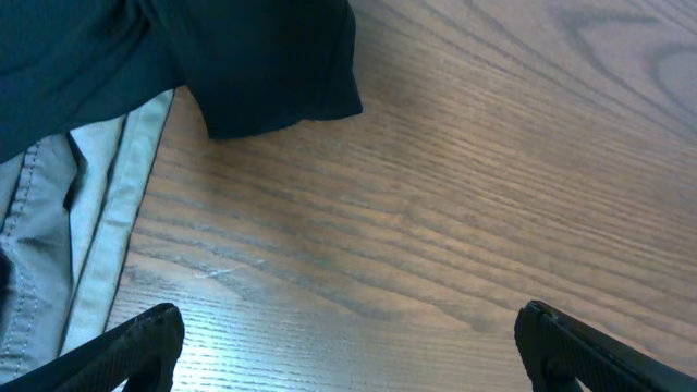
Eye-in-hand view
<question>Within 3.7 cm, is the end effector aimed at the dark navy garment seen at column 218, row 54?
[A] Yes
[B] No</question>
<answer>[B] No</answer>
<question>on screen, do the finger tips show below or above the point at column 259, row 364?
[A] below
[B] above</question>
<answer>[B] above</answer>
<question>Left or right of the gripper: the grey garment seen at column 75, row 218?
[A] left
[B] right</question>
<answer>[A] left</answer>
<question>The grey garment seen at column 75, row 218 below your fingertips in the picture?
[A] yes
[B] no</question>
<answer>[B] no</answer>
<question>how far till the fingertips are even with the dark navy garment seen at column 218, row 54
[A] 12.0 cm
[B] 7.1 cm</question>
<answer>[A] 12.0 cm</answer>
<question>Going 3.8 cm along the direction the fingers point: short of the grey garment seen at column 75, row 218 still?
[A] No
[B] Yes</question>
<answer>[B] Yes</answer>
